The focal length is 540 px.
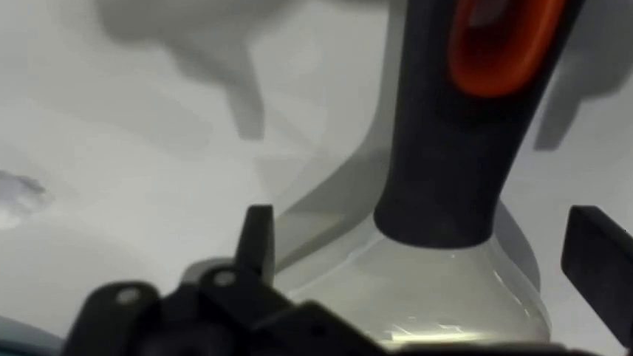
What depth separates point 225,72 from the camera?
0.515 ft

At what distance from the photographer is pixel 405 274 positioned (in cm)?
17.1

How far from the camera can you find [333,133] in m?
0.17

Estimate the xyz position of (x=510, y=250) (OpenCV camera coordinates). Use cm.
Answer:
(7.8, 2.9, 22.0)

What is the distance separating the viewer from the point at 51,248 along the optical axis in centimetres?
23.2

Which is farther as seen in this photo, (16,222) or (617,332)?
(16,222)

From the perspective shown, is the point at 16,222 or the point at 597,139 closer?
the point at 597,139

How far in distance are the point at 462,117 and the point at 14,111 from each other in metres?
0.14

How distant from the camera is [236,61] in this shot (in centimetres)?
15.3

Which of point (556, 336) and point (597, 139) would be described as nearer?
point (597, 139)

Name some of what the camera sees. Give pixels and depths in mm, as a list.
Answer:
- black handle (456, 149): 132 mm

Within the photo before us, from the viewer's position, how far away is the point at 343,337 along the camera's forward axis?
90mm

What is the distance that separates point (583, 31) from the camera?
14.1 cm

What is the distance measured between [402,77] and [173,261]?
0.15 metres

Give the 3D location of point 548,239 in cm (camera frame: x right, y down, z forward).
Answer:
(9.1, 2.4, 21.3)

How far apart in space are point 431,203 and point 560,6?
0.06 meters

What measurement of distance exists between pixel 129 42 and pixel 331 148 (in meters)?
0.07

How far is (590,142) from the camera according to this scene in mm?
172
